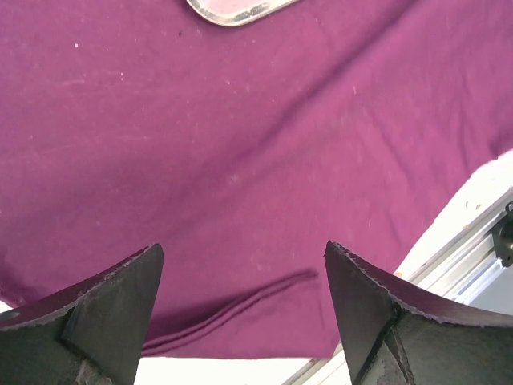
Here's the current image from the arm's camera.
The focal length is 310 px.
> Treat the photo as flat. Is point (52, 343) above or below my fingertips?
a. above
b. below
b
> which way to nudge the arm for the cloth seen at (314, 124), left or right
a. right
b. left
a
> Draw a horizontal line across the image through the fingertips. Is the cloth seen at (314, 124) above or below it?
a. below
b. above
b
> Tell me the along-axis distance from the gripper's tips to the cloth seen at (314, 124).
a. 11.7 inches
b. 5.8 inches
b
